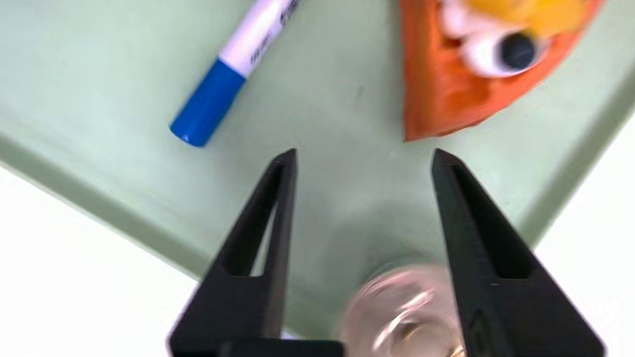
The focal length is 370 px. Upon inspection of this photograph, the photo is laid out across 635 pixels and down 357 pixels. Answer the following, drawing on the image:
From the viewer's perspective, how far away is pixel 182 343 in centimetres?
7.1

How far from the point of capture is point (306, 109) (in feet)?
0.574

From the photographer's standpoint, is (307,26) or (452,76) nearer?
(452,76)

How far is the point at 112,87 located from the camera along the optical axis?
0.175 m

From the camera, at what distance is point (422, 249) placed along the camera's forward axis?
184 millimetres

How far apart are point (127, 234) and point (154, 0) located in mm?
108

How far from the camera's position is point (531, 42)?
0.122 meters

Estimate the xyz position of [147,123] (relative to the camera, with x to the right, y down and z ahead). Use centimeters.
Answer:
(-8.0, -2.6, 17.7)

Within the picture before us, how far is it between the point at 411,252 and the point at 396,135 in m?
0.059

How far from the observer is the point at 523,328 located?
0.072 meters

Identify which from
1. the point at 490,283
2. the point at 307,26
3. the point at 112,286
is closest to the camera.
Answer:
the point at 490,283

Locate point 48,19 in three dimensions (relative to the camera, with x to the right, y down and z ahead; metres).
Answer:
(-0.122, -0.072, 0.172)

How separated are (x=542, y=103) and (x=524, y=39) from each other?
0.212ft

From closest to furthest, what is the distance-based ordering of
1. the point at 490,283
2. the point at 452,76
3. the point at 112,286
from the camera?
the point at 490,283, the point at 452,76, the point at 112,286

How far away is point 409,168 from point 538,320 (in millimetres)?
109

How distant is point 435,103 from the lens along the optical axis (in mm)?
142

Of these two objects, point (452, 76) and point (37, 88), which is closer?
point (452, 76)

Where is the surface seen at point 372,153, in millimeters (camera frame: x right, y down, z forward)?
(27, -12, 177)

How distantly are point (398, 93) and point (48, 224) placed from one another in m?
0.182

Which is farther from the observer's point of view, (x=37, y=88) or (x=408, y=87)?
(x=37, y=88)

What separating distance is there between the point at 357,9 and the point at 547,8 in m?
0.079

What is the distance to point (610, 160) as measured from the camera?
178 mm

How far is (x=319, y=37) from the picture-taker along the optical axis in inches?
6.70
